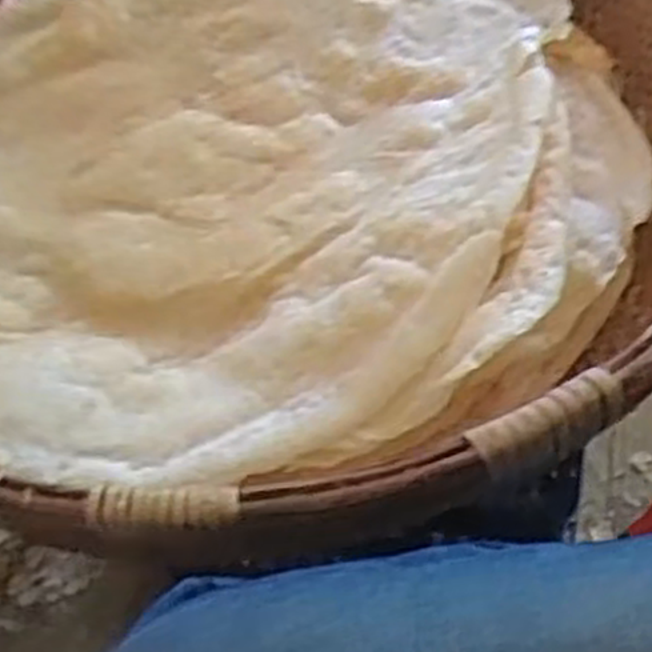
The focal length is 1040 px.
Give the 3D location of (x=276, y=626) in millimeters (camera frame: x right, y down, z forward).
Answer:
(-21, 124, 424)

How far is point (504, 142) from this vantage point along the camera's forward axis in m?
0.688

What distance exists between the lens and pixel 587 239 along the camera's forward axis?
69.8 cm

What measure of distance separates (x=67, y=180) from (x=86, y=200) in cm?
2.7

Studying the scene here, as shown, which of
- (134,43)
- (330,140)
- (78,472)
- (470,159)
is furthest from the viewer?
(134,43)

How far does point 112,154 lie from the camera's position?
2.545ft

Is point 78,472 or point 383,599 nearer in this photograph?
point 383,599

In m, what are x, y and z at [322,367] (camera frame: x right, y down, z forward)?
(-0.002, 0.026, 0.635)

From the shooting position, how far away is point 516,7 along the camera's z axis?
2.668 feet

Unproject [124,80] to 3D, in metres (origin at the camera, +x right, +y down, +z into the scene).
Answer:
(-0.145, -0.178, 0.818)

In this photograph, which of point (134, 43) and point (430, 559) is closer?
point (430, 559)

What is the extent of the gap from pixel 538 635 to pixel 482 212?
1.011 feet

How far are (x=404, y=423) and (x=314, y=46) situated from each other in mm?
331

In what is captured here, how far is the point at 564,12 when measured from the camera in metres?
0.812

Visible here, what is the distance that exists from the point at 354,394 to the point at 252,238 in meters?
0.154

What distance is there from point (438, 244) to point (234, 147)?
187mm

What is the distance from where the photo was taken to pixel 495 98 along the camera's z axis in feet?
2.395

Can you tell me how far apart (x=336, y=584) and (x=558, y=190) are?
0.354 metres

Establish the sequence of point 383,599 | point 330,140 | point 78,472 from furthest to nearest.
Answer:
1. point 330,140
2. point 78,472
3. point 383,599

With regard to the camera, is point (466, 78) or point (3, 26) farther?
point (3, 26)

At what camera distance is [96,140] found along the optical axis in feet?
2.573

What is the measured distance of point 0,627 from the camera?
970 millimetres

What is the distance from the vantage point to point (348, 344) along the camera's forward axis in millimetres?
638
